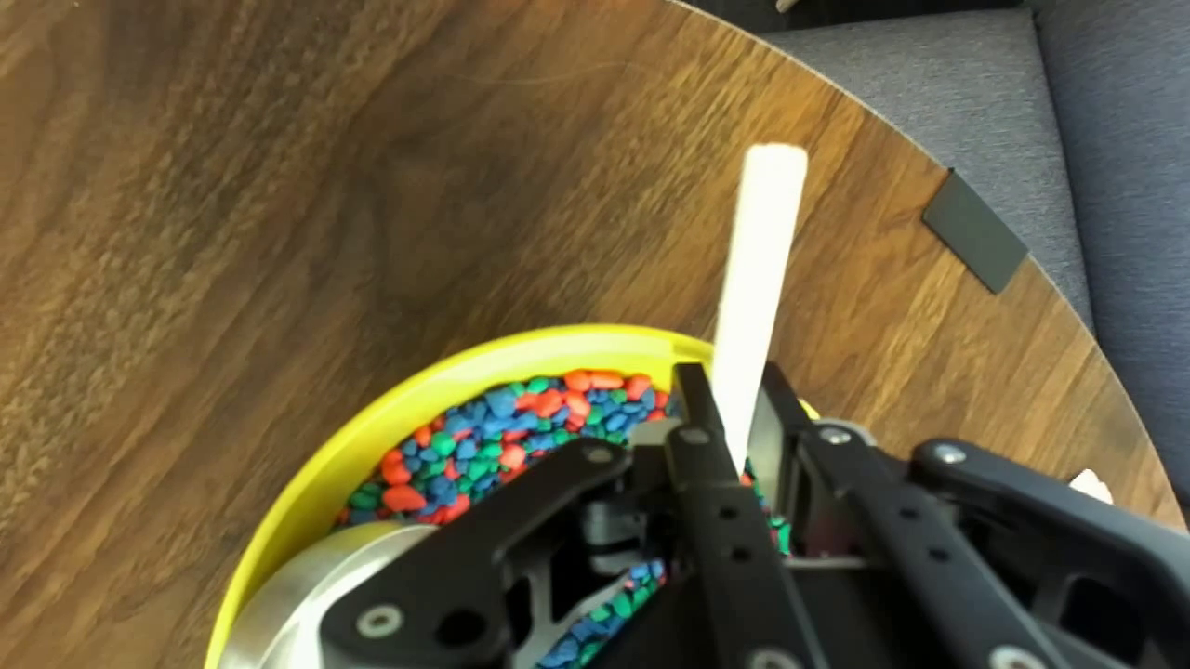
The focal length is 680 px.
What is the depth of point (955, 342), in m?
0.277
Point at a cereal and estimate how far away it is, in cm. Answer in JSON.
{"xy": [521, 418], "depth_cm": 18.6}
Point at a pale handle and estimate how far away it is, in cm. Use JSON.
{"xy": [761, 260], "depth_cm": 14.1}
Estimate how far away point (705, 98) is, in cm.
24.5
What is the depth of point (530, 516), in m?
0.103
